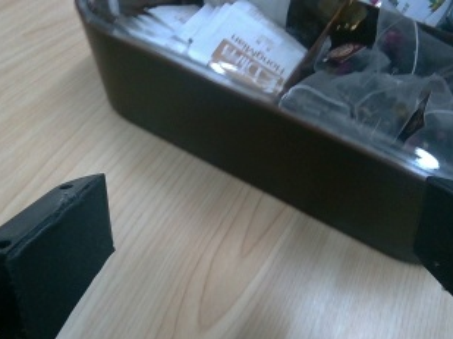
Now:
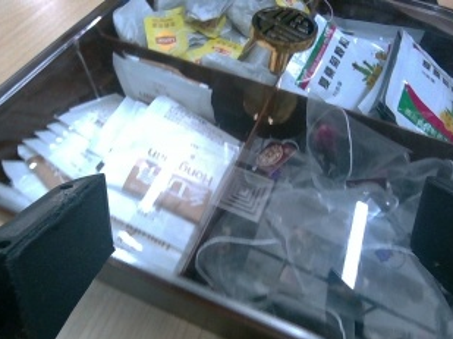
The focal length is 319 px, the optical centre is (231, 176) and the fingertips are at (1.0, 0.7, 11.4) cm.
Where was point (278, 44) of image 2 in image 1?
out of view
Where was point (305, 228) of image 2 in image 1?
[372, 99]
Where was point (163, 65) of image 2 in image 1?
out of view
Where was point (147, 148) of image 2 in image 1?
[230, 34]
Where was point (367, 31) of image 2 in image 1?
out of view
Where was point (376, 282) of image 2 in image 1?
[434, 145]
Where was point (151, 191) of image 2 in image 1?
[233, 67]
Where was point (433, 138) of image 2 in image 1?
out of view
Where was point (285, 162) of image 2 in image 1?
[354, 54]
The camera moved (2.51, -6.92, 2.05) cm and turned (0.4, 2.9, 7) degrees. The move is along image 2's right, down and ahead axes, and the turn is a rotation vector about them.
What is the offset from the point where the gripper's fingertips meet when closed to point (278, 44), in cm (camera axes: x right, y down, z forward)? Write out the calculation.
Same point in image 1: out of view, so can't triangulate
Estimated depth ≈ 14.6 cm
Right of the camera = (x - centre x) × depth / focal length = (278 - 231) × 14.6 / 319 = 2.2 cm
Down from the camera = (y - centre y) × depth / focal length = (44 - 176) × 14.6 / 319 = -6.0 cm
From the fingertips = (right, down, depth) - fingertips = (2.2, -6.0, 14.6) - (1.0, 0.7, 11.4) = (1.2, -6.7, 3.2) cm
Between the fingers? no
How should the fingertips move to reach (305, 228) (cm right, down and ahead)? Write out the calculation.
Same point in image 1: (372, 99)
Lens distortion: small
Corrected for the turn = (372, 99) rotated by (-0.4, -2.9, -7) degrees = (343, 88)
Shift in y = 88 - 228 = -140 px
Pixels from centre = 88 - 176 = -88 px
Depth = (focal length × move down - pixels from centre × move ahead) / shift = (319 × (-6.92) - (-88) × 2.05) / (-140) = (-2207.48 - (-180.4)) / (-140) = -2027.08 / (-140) = 14.5 cm
Right of the camera = (x - centre x) × depth / focal length = (305 - 231) × 14.5 / 319 = 3.4 cm
Down from the camera = (y - centre y) × depth / focal length = (228 - 176) × 14.5 / 319 = 2.4 cm
From the fingertips = (right, down, depth) - fingertips = (3.4, 2.4, 14.5) - (1.0, 0.7, 11.4) = (2.4, 1.7, 3.1) cm
Between the fingers? no
